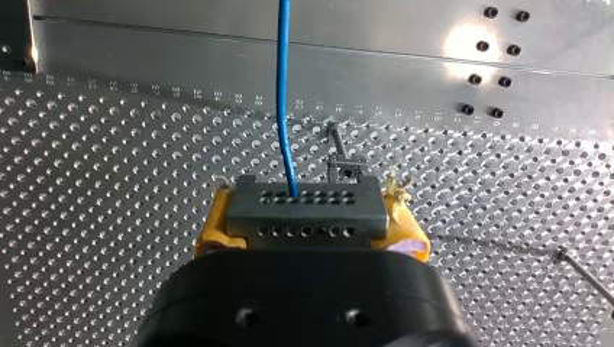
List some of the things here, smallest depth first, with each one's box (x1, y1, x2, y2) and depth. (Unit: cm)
1. black screw: [507, 45, 521, 56]; 41.1 cm
2. metal rod: [329, 123, 348, 159]; 43.5 cm
3. metal rod: [558, 252, 614, 305]; 50.0 cm

